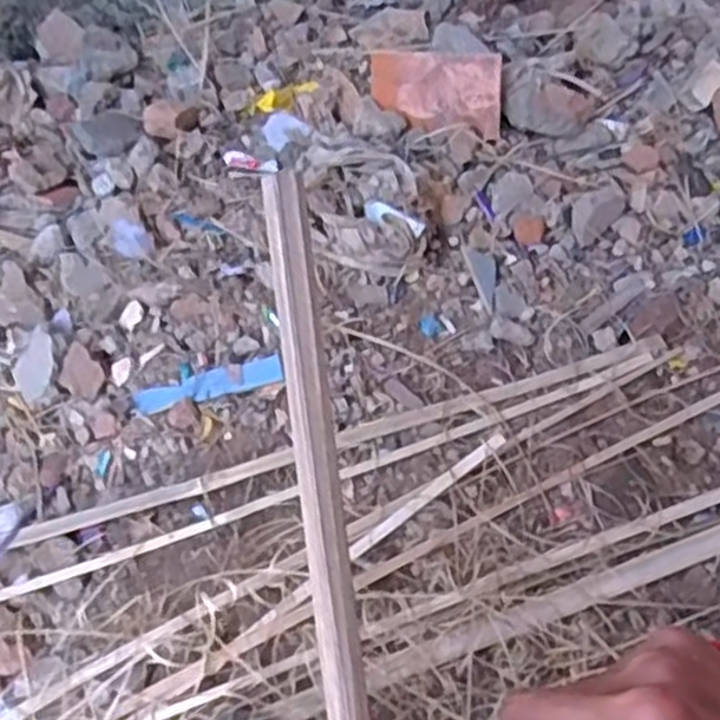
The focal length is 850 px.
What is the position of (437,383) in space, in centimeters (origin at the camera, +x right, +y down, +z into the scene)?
(10.1, 3.0, 110.3)

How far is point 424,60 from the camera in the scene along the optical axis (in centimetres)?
125.5

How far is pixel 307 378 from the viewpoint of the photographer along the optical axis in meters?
0.30

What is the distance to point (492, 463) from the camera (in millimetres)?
997

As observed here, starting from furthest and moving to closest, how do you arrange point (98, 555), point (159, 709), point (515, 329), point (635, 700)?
point (515, 329)
point (98, 555)
point (159, 709)
point (635, 700)

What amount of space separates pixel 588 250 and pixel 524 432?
309 mm

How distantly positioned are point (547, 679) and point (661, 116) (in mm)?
826

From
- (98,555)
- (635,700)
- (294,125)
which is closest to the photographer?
(635,700)

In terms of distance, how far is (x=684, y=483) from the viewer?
98.3 centimetres

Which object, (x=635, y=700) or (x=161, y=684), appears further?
(x=161, y=684)

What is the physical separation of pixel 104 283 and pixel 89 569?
1.301ft

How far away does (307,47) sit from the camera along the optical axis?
1407 mm

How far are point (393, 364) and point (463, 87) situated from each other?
43.2 cm

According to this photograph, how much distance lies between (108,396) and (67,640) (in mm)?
313

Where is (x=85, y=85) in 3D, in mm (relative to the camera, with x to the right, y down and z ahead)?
(-438, -439, 1390)

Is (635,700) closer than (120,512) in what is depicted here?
Yes

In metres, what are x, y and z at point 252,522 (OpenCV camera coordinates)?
(-0.130, 0.196, 1.035)

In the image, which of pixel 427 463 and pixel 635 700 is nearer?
pixel 635 700

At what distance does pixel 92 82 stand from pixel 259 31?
28.2 centimetres

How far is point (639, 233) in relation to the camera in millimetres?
1185

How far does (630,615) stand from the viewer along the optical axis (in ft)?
2.93

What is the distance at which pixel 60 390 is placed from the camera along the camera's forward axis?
1.12 m

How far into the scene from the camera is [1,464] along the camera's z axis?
106.6cm
